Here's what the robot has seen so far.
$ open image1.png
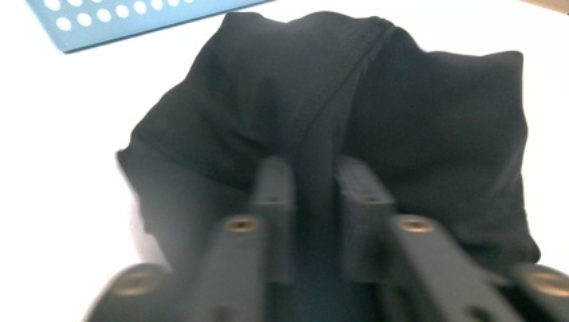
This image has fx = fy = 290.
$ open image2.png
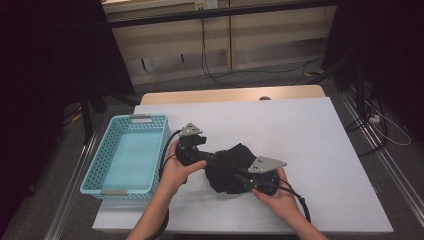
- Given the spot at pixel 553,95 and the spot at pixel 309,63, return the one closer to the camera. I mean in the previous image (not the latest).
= spot at pixel 309,63
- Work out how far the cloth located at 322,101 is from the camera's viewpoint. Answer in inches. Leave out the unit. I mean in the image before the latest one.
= 4
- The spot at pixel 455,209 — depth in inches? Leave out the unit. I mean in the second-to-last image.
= 4
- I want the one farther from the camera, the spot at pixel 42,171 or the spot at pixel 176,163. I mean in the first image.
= spot at pixel 42,171
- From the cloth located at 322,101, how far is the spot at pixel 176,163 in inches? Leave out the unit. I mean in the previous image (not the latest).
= 3
